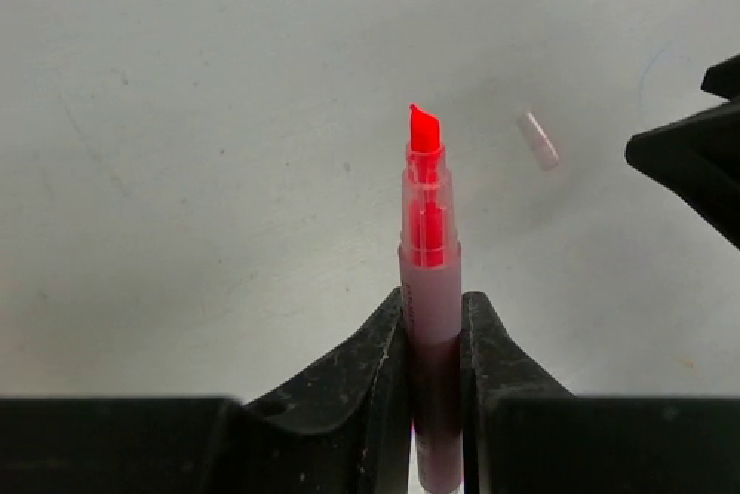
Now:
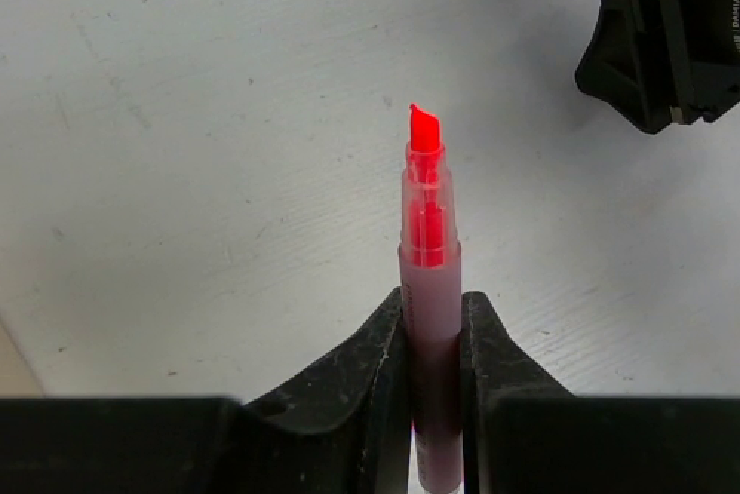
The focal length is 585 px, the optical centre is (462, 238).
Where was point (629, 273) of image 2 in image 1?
[572, 314]
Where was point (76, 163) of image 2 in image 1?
[60, 231]
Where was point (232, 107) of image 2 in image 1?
[205, 176]
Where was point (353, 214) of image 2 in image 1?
[317, 269]
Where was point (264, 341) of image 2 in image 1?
[236, 390]
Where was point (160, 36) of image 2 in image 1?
[139, 114]
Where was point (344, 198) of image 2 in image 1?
[309, 254]
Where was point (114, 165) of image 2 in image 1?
[96, 231]
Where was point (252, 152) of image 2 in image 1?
[224, 215]
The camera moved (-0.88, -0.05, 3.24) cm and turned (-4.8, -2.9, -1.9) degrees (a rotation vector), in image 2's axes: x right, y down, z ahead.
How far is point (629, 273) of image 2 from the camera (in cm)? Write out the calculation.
In image 1: (572, 314)
Lens distortion: small
Without the rotation = (572, 314) rotated by (4.8, 2.9, 1.9) degrees = (600, 269)
Disparity in x = 600 − 629 = -29 px
Pixels from centre = 600 − 462 = 138 px
Depth = (focal length × move right − pixels from centre × move ahead) / disparity = (585 × (-0.88) − 138 × 3.24) / (-29) = (-514.8 − 447.12) / (-29) = -961.92 / (-29) = 33.2 cm
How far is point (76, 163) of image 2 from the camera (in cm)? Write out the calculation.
In image 1: (60, 231)
Lens distortion: small
Without the rotation = (60, 231) rotated by (4.8, 2.9, 1.9) degrees = (101, 170)
Disparity in x = 101 − 76 = 25 px
Pixels from centre = 101 − 462 = -361 px
Depth = (focal length × move right − pixels from centre × move ahead) / disparity = (585 × (-0.88) − (-361) × 3.24) / 25 = (-514.8 − (-1169.64)) / 25 = 654.84 / 25 = 26.2 cm
